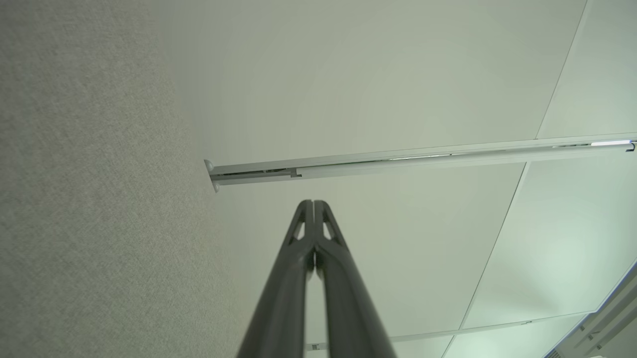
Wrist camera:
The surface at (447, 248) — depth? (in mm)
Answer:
997 millimeters.
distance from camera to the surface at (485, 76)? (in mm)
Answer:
665 millimeters.
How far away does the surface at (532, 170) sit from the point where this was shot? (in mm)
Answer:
809 millimeters.
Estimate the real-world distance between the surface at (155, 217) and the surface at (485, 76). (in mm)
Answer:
833 millimeters.
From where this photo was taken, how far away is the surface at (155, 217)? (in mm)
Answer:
239 millimeters.
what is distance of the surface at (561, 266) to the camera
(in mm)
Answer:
1098 millimeters.
